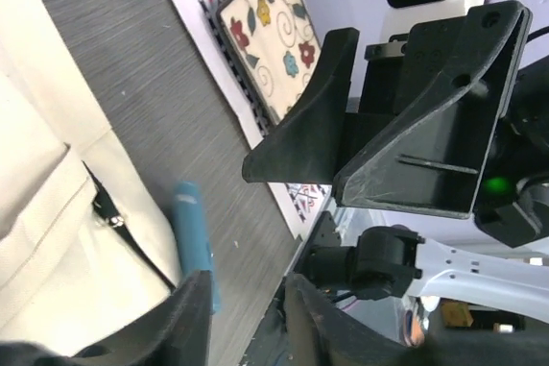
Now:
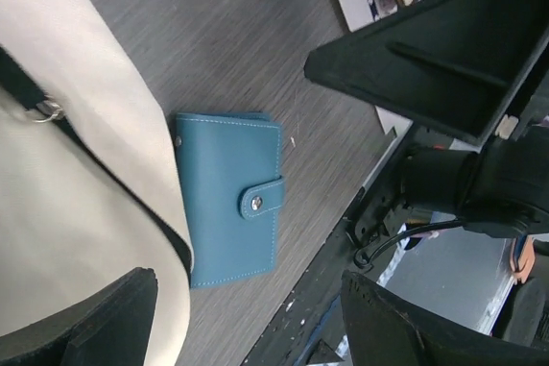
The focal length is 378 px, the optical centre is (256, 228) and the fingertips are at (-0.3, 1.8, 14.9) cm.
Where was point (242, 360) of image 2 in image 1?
out of view
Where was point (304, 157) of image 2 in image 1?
[244, 254]
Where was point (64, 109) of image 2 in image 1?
[125, 220]
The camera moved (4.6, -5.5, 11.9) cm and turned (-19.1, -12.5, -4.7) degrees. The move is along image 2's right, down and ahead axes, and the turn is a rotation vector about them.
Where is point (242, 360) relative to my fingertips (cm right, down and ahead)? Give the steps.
Match in image 1: out of view, so can't triangulate
Estimated depth ≈ 30.3 cm
Right of the camera = (x - centre x) × depth / focal length = (242 - 256) × 30.3 / 378 = -1.1 cm
Down from the camera = (y - centre y) × depth / focal length = (360 - 228) × 30.3 / 378 = 10.6 cm
From the fingertips = (right, down, depth) - fingertips = (-1.1, 10.6, 30.3) - (-0.3, 1.8, 14.9) = (-0.8, 8.8, 15.4) cm
Between the fingers? no
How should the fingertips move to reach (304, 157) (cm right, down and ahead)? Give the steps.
Match in image 1: (244, 254)
Lens distortion: small
Without the rotation = (244, 254) rotated by (19.1, 12.5, 4.7) degrees = (332, 127)
Parallax in y = 127 - 157 = -30 px
Pixels from centre = 127 - 228 = -101 px
Depth = (focal length × move down - pixels from centre × move ahead) / parallax = (378 × (-5.5) - (-101) × 11.9) / (-30) = (-2079 - (-1201.9)) / (-30) = -877.1 / (-30) = 29.2 cm
Right of the camera = (x - centre x) × depth / focal length = (304 - 256) × 29.2 / 378 = 3.7 cm
Down from the camera = (y - centre y) × depth / focal length = (157 - 228) × 29.2 / 378 = -5.5 cm
From the fingertips = (right, down, depth) - fingertips = (3.7, -5.5, 29.2) - (-0.3, 1.8, 14.9) = (4.0, -7.3, 14.3) cm
Between the fingers? no
